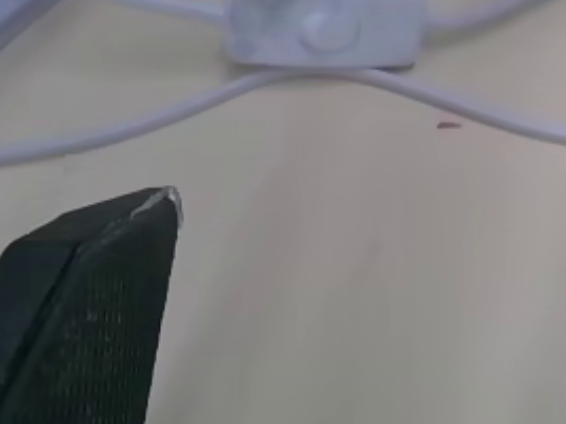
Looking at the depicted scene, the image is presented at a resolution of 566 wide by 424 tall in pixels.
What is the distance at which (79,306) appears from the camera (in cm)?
7.6

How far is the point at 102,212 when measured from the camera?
0.09 metres

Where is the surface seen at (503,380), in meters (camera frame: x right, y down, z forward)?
(0.051, 0.039, 0.193)

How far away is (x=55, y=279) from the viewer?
7.6 cm

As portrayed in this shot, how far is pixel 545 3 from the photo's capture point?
0.26 metres

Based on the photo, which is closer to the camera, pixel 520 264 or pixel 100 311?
pixel 100 311

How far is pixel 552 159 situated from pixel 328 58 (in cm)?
7.3

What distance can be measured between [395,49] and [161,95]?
7.2 centimetres

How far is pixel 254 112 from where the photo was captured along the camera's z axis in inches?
9.72

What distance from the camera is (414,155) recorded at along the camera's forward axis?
9.10 inches

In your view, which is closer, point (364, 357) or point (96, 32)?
point (364, 357)

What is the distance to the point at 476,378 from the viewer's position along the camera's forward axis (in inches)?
7.64

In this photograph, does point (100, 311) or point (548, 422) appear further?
point (548, 422)

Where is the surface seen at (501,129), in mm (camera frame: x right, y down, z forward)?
(62, -23, 232)

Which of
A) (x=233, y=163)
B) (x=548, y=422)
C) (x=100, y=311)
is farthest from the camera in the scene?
(x=233, y=163)

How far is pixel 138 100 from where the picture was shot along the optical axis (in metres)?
0.26

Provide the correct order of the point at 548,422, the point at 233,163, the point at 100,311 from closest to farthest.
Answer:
the point at 100,311 < the point at 548,422 < the point at 233,163

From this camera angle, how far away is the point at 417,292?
0.21m

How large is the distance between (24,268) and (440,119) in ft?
0.57

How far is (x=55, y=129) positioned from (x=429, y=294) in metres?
0.12

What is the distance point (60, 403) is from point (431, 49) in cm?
20.1

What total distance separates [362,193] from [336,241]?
1.6 cm

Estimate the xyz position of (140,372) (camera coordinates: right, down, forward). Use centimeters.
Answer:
(-1.5, 1.7, 9.2)
